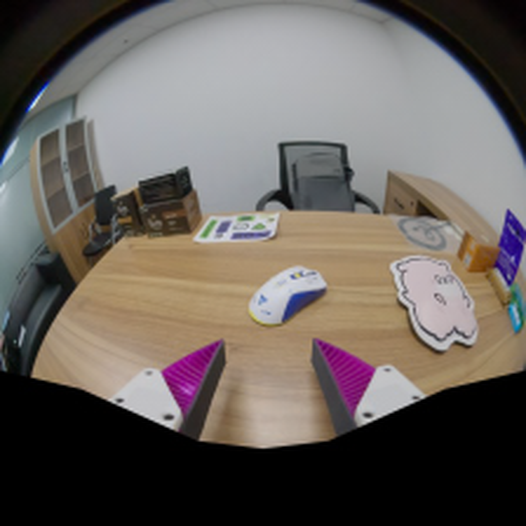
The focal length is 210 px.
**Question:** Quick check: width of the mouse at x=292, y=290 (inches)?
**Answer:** Approximately 2.3 inches.

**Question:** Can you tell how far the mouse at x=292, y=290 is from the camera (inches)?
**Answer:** 10.9 inches, roughly.

